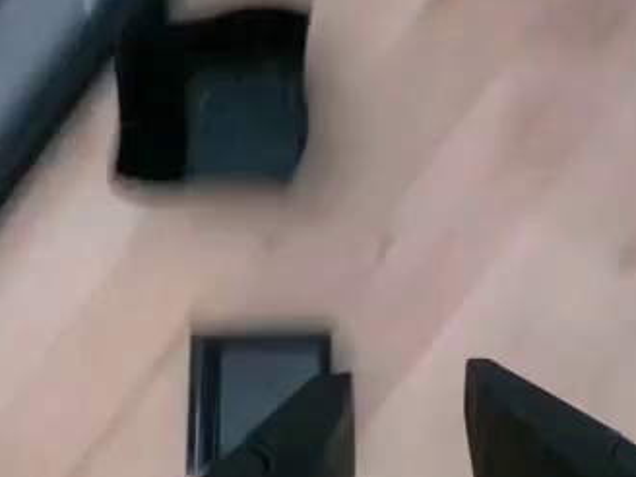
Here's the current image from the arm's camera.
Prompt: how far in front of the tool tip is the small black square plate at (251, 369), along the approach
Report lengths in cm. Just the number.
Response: 14.2

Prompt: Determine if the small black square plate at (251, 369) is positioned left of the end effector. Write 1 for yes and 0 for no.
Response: 1

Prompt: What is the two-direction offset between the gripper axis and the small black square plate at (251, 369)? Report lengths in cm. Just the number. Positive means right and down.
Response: [-5.1, 7.6]

